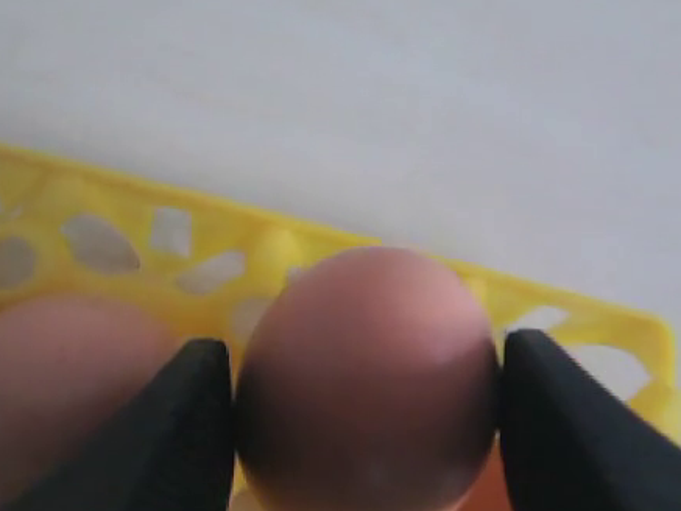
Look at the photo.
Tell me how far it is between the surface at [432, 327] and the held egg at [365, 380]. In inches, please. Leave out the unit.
0.5
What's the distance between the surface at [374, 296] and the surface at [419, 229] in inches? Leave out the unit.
4.2
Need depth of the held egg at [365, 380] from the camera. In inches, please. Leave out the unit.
4.3
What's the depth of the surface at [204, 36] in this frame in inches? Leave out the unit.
8.6
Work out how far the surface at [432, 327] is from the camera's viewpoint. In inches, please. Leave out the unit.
4.4
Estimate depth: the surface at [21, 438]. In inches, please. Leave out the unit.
4.6
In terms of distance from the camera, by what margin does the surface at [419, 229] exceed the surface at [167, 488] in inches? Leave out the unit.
5.1
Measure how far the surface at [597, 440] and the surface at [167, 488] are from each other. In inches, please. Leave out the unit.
1.9
